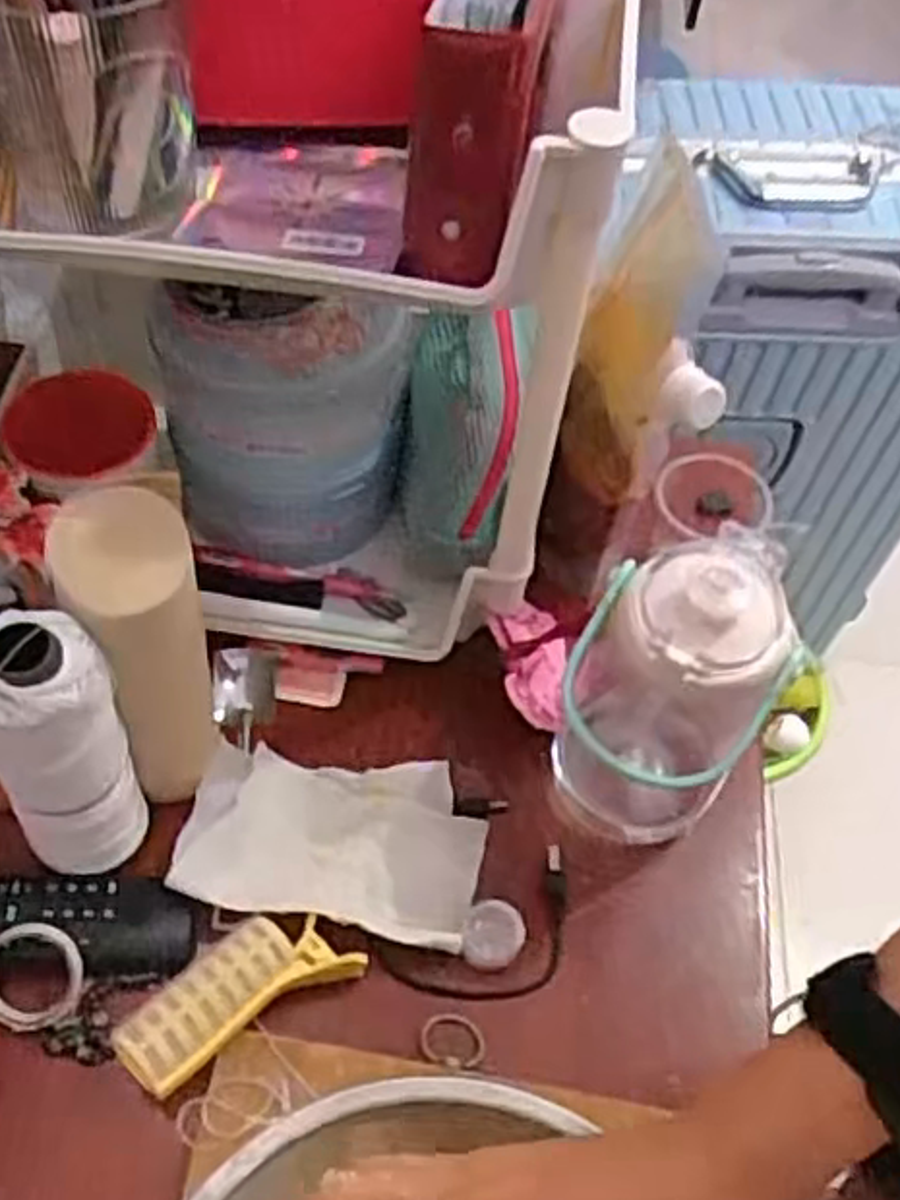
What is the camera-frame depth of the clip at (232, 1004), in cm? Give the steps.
Edge pixels: (123, 1068), (325, 938)
True size across the view ≈ 10.8 cm
Size in pixels = √((325 - 123)² + (1068 - 938)²) = 240 px
Focal length ≈ 1150 px
Distance from the camera = focal length × true size / size in pixels = 1150 × 10.8 / 240 = 51.8 cm
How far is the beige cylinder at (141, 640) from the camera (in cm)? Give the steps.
Edge pixels: (80, 491), (191, 797)
True size across the view ≈ 15.1 cm
Size in pixels = √((191 - 80)² + (797 - 491)²) = 326 px
Distance from the camera = focal length × true size / size in pixels = 1150 × 15.1 / 326 = 53.3 cm
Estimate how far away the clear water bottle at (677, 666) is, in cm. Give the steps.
Edge pixels: (765, 533), (603, 836)
True size across the view ≈ 16.0 cm
Size in pixels = √((765 - 603)² + (836 - 533)²) = 344 px
Distance from the camera = focal length × true size / size in pixels = 1150 × 16.0 / 344 = 53.5 cm
